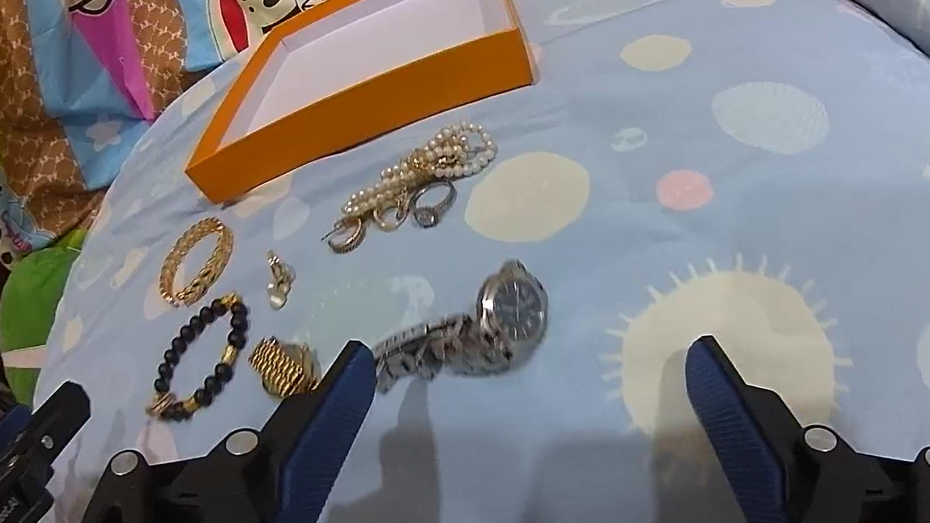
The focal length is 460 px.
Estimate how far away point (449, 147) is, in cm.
18.6
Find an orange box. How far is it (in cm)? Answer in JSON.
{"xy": [423, 40], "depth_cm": 28.9}
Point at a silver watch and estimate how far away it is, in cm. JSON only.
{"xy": [493, 339], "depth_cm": 12.7}
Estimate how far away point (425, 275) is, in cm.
16.3
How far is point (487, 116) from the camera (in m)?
0.211
